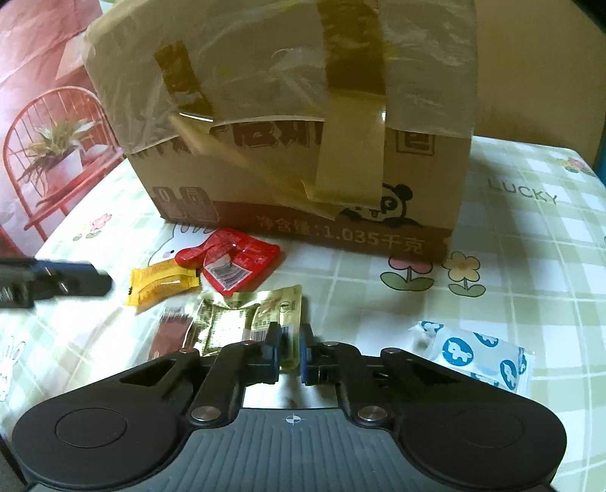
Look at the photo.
[INFO] sensor-to-point at <452, 97> distance: 4 inches
[INFO] depth reading for the point at <162, 221>: 12 inches
[INFO] distance camera to the point at <172, 361>: 3 inches
[INFO] farther of the point at <258, 254> and the point at <335, 352>: the point at <258, 254>
[INFO] the point at <430, 196> camera range: 6 inches
[INFO] depth to the point at <363, 363>: 3 inches
